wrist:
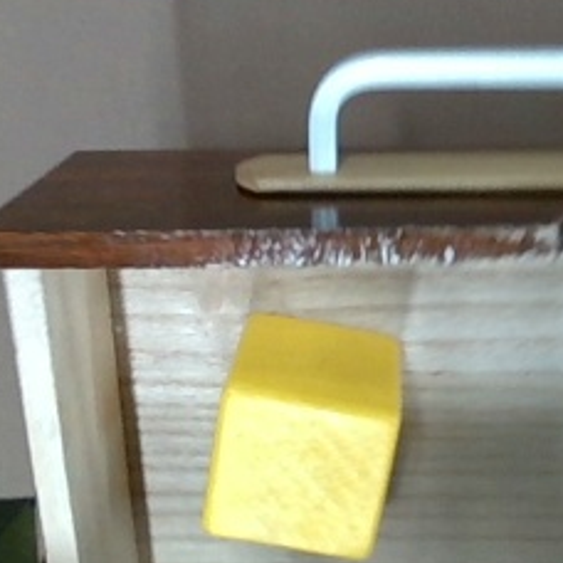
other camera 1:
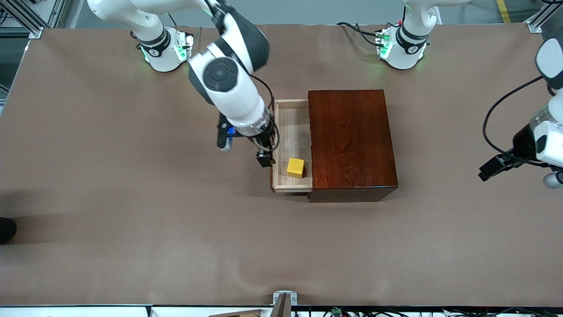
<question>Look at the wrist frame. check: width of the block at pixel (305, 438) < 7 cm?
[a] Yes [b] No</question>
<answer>a</answer>
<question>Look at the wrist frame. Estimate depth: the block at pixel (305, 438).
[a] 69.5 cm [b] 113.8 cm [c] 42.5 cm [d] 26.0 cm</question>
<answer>d</answer>
